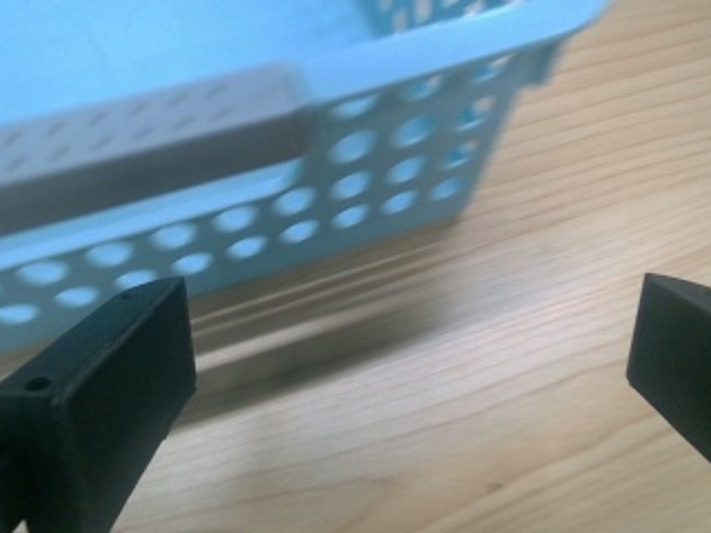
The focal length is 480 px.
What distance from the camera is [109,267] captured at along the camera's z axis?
12.1 centimetres

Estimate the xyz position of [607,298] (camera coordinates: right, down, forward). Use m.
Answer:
(0.083, 0.011, 0.158)

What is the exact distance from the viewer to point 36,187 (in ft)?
0.25

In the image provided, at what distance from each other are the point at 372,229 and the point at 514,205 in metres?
0.06

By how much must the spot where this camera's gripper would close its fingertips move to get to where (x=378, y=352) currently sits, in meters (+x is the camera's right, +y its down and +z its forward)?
(-0.004, 0.019, 0.035)

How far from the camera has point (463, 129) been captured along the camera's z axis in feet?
0.39

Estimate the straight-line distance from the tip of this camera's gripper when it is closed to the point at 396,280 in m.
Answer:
0.05

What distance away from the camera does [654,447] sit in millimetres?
138

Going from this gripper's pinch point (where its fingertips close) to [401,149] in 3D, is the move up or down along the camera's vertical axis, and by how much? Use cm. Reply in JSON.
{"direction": "up", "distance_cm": 3.6}

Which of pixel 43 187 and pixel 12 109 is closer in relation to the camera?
pixel 43 187

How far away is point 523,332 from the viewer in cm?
15.2

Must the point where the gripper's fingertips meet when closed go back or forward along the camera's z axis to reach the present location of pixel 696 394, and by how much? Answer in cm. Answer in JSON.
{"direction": "back", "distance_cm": 3.5}

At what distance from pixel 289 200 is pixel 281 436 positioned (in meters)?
0.07

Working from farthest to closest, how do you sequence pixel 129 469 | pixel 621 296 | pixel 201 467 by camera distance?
1. pixel 621 296
2. pixel 201 467
3. pixel 129 469

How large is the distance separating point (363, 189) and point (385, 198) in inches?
0.41

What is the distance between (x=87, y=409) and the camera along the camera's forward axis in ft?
0.20

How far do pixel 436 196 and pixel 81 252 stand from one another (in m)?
0.10

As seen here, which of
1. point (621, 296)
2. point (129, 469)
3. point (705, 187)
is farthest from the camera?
point (705, 187)

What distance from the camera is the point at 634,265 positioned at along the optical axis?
0.536 ft

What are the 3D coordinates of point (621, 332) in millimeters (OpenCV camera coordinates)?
(85, 21, 153)

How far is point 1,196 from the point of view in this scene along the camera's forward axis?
0.07 metres

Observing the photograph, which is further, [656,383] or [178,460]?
[178,460]

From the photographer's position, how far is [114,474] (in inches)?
2.64

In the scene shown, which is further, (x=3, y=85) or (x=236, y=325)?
(x=3, y=85)

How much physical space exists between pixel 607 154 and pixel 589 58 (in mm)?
53

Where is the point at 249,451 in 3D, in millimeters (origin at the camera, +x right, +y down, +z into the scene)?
(-30, 52, 136)

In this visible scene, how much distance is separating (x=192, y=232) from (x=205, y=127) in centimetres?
4.6
